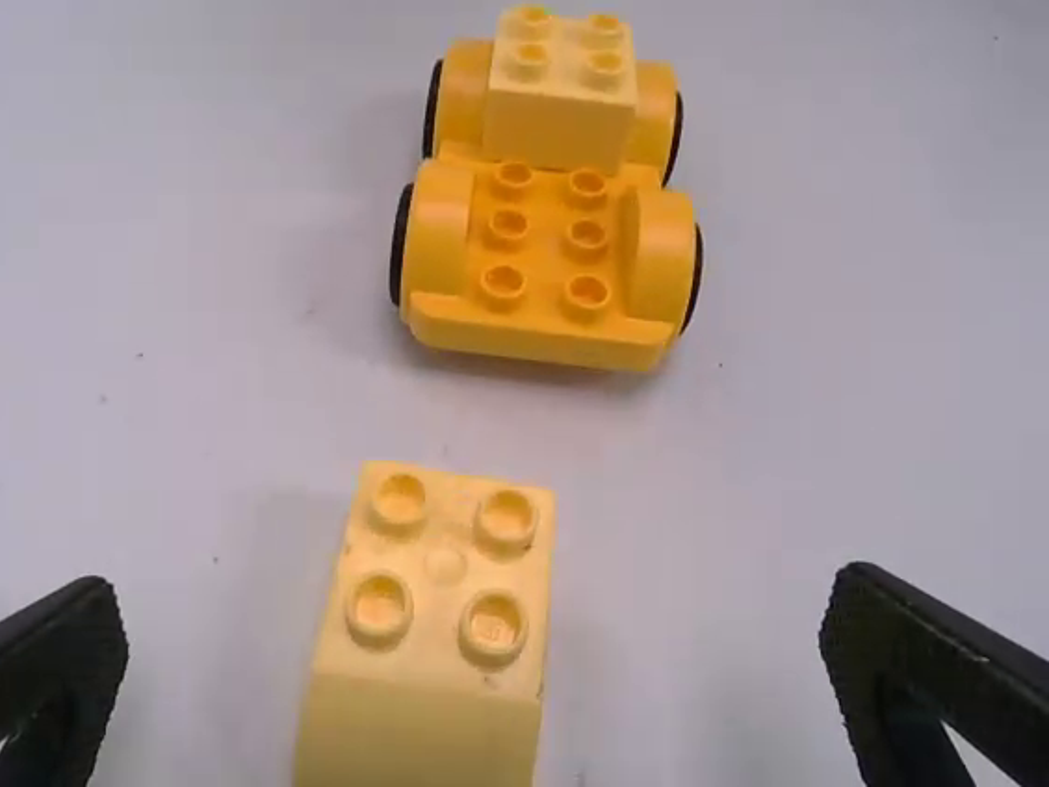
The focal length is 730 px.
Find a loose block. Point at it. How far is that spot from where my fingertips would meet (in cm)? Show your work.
Where the fingertips would meet: at (474, 611), depth ≈ 9.5 cm
Loose block: at (427, 696), depth ≈ 9.3 cm
Forward = object depth - fingertip depth = 9.3 - 9.5 = -0.2 cm
Right of the fingertips ≈ -0.6 cm
Down from the fingertips ≈ 1.1 cm
Distance = sqrt(forward^2 + right^2 + down^2) = sqrt((-0.2)^2 + (-0.6)^2 + 1.1^2) = 1.3 cm
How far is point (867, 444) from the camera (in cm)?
15.0
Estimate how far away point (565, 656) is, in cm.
11.9
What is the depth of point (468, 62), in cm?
16.4
